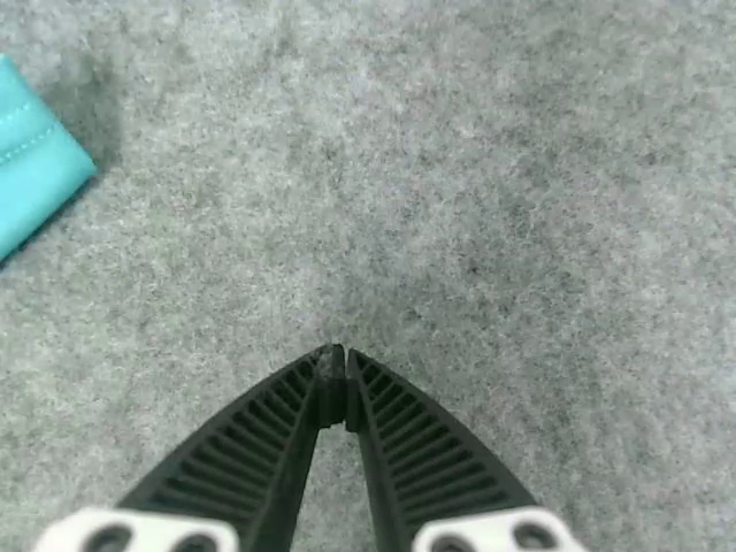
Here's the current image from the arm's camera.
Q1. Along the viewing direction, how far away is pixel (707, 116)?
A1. 141 mm

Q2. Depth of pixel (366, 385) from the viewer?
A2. 115 mm

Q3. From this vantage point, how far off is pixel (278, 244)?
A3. 140 mm

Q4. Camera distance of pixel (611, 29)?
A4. 144 mm

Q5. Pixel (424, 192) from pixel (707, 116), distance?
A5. 79 mm

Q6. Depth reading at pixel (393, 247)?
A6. 140 mm

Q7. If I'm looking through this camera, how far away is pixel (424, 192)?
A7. 141 mm

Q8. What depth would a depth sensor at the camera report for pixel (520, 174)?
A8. 140 mm

